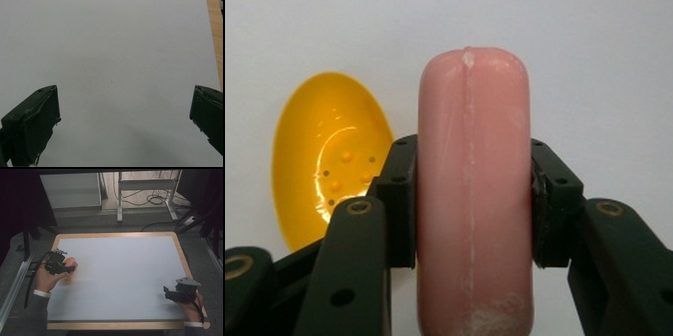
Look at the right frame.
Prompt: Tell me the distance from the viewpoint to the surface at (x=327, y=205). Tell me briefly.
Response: About 19.4 cm from the camera.

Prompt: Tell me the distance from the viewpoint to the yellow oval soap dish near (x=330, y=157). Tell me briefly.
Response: About 20.0 cm from the camera.

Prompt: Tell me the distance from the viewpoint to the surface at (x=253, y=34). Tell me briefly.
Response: About 25.3 cm from the camera.

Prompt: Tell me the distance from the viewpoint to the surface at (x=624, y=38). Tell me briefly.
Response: About 27.1 cm from the camera.

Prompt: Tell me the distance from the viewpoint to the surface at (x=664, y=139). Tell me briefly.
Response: About 24.8 cm from the camera.

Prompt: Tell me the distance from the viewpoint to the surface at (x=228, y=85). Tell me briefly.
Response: About 23.9 cm from the camera.

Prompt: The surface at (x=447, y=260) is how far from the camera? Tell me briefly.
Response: The camera is 7.7 cm from the surface at (x=447, y=260).

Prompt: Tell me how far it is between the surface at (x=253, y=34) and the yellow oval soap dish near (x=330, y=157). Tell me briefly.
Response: I'd say 14.7 cm.

